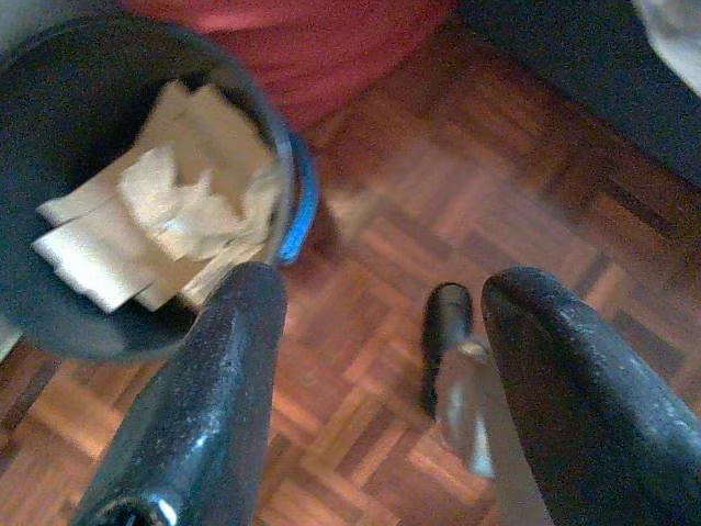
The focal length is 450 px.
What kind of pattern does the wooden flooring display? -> A parquet pattern of small wooden strips
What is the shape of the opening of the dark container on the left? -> Round
Say which is nearer to the lens: point (91, 53) or point (337, 339). -> point (91, 53)
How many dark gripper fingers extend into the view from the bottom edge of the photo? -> Two dark gripper fingers extend into the view.
The parquet floor located at (372, 217) vs point (256, 150): how much deeper into the scene is the first, in m? Roughly is fine. Digits only. -> 0.20
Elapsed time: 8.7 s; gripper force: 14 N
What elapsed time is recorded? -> 8.7 s
